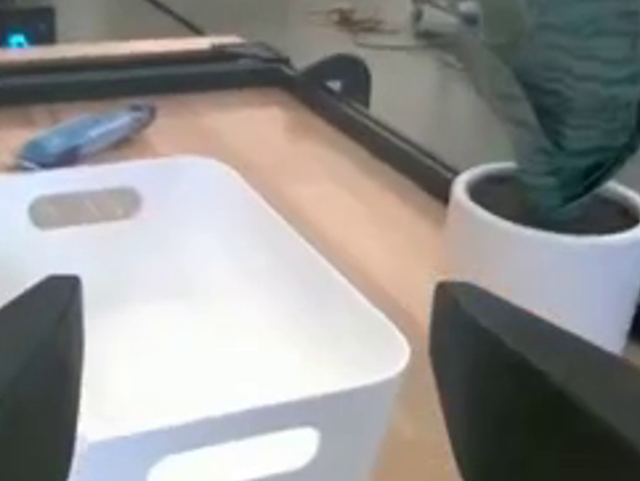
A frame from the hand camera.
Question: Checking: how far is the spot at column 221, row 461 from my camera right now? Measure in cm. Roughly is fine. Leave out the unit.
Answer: 29

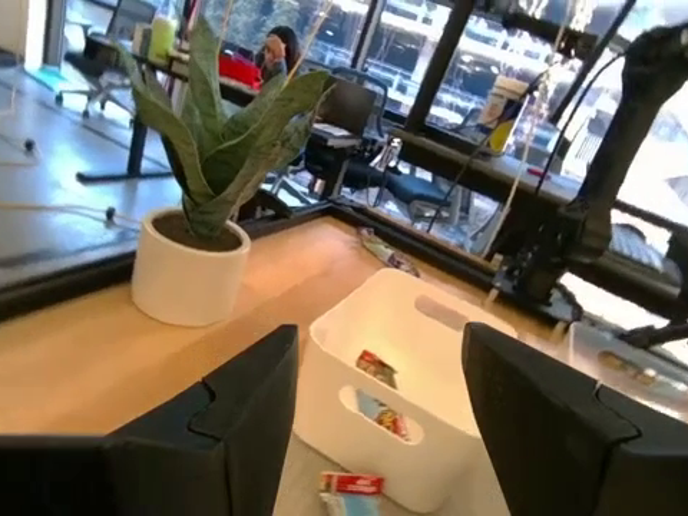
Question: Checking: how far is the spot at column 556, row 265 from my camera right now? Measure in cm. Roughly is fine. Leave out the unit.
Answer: 71

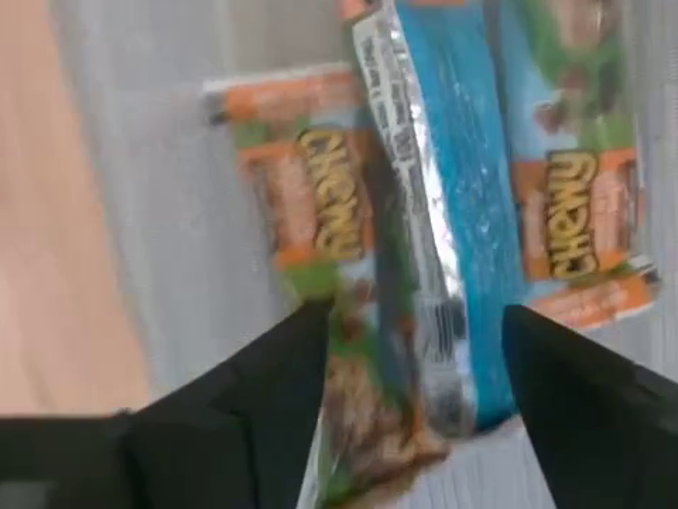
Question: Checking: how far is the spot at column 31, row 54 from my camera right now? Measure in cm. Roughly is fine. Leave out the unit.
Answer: 13

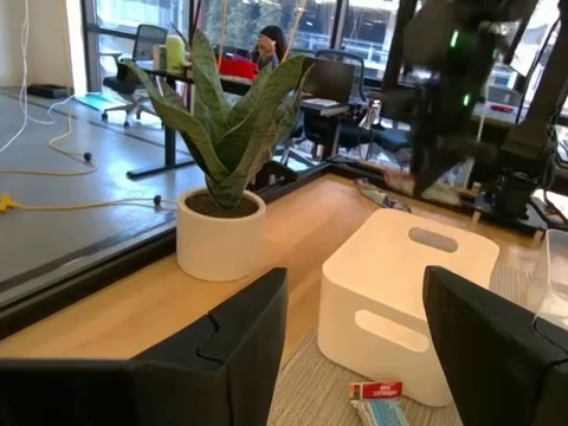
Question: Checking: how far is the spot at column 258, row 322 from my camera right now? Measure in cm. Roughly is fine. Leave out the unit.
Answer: 8

